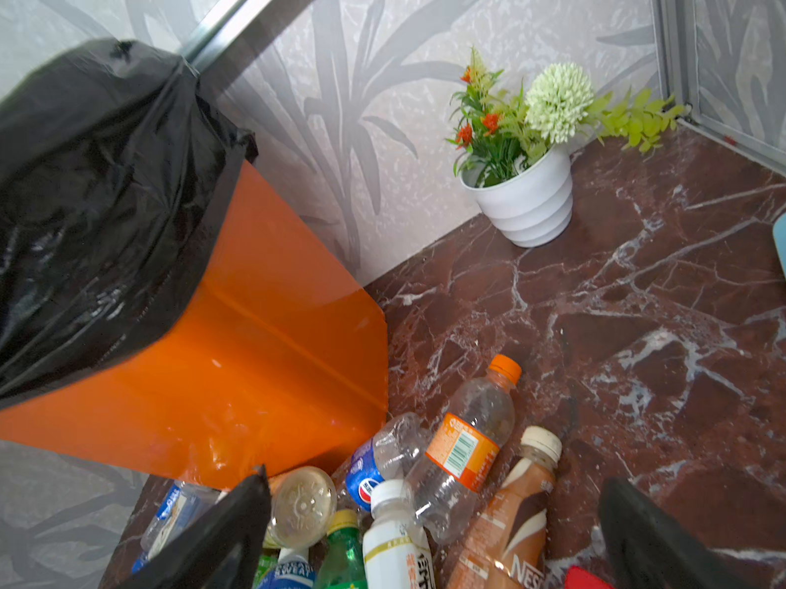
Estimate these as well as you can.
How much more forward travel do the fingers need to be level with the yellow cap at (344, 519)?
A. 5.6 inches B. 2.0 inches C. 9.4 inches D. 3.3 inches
A. 5.6 inches
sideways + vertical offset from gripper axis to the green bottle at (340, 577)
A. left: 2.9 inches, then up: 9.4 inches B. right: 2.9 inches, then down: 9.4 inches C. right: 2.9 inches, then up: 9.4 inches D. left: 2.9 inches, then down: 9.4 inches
D. left: 2.9 inches, then down: 9.4 inches
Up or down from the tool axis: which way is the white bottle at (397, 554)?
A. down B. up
A. down
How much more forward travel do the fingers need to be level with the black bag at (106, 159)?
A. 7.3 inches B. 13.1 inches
A. 7.3 inches
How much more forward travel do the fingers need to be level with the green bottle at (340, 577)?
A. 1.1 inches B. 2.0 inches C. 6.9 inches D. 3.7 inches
D. 3.7 inches
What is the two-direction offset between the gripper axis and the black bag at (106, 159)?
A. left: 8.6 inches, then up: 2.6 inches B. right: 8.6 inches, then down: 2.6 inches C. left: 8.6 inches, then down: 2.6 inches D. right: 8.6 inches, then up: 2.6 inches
A. left: 8.6 inches, then up: 2.6 inches
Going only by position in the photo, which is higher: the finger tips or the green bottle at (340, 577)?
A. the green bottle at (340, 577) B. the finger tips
B. the finger tips
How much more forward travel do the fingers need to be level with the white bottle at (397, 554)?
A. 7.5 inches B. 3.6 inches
B. 3.6 inches
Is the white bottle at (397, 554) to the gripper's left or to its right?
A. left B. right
A. left
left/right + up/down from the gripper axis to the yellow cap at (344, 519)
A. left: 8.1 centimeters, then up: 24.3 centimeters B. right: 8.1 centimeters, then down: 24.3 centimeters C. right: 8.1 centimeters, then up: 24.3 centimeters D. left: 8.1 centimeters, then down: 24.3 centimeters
D. left: 8.1 centimeters, then down: 24.3 centimeters
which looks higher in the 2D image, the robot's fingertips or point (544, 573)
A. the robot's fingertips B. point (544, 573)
A. the robot's fingertips
